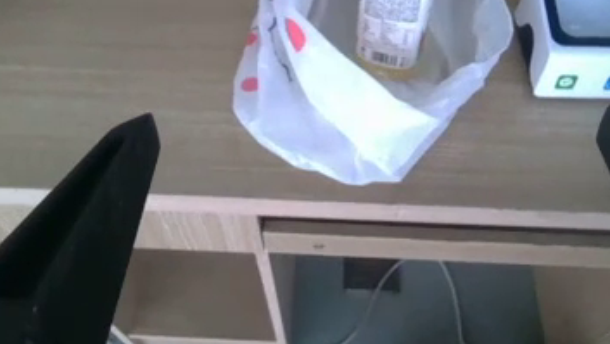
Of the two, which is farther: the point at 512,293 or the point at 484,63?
the point at 512,293

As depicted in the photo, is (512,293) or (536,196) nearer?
(536,196)

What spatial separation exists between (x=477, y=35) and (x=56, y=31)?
1.299 ft

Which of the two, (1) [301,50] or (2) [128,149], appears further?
(1) [301,50]

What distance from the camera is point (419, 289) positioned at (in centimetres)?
113.3

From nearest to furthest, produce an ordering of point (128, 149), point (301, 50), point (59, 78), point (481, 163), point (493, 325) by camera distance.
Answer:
point (128, 149) < point (301, 50) < point (481, 163) < point (59, 78) < point (493, 325)

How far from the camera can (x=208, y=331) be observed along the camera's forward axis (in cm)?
99.7

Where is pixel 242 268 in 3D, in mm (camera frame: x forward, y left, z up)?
(1054, 114, -175)

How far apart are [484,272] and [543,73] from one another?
73.8cm

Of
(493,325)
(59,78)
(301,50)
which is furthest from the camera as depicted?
(493,325)

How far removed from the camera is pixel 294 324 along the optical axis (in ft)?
3.615

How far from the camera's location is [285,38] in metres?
0.444

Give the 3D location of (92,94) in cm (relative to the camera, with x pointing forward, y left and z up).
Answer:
(52.1, 19.1, 6.9)

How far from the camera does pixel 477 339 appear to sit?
107.9 centimetres

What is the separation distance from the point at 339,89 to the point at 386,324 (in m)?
0.770

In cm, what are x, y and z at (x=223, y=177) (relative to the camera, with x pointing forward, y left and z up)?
(47.1, 6.7, -0.5)

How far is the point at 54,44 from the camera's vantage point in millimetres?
554

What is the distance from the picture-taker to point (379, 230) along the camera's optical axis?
0.538 metres

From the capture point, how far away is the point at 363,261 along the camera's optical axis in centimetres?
116.3

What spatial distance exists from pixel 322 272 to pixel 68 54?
2.385 ft

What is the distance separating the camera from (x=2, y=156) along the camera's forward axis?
0.486 metres

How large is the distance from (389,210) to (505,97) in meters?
0.159

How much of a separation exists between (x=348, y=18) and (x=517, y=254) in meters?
0.282
